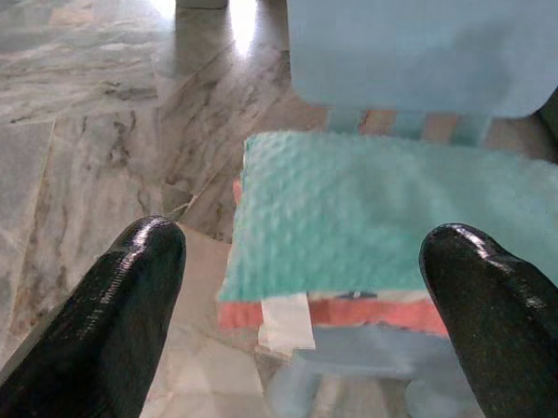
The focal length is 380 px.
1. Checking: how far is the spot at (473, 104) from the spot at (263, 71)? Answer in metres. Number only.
1.010
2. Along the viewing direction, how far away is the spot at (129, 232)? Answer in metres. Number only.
0.092
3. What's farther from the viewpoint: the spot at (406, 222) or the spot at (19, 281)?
spot at (19, 281)
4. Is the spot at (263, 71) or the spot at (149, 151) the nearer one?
spot at (149, 151)
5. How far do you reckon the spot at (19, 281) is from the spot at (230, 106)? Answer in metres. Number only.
0.779
